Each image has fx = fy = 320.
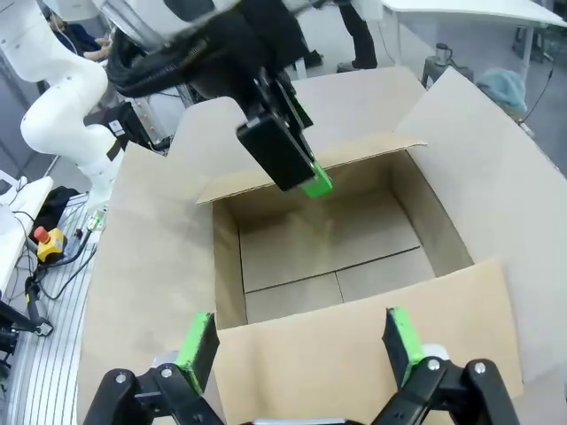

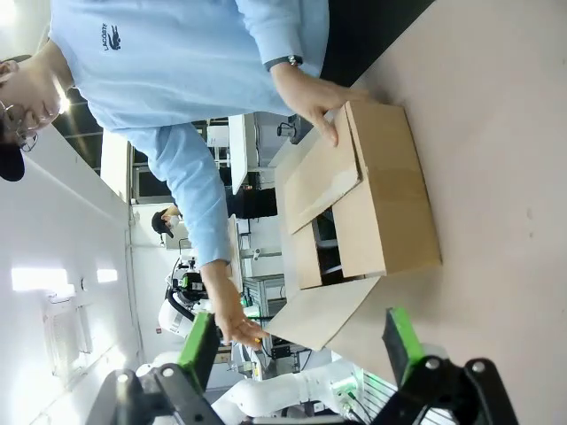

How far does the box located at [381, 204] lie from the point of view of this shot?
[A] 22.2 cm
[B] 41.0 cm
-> B
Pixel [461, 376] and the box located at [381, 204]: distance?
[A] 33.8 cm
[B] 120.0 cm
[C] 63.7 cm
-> A
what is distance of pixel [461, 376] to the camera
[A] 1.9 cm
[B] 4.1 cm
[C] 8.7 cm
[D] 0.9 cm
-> C
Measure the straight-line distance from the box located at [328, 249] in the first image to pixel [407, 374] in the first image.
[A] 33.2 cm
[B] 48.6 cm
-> A
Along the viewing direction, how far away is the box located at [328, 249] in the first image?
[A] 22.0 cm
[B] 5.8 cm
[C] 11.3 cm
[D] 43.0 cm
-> D
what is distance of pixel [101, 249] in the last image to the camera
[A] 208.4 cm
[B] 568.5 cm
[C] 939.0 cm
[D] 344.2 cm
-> D
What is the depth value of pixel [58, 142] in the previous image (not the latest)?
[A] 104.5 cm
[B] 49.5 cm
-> B
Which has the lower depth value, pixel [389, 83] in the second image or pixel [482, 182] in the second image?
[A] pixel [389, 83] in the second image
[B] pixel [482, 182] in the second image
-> B
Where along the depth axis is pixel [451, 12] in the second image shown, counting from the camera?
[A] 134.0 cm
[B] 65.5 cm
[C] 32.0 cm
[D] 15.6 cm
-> C
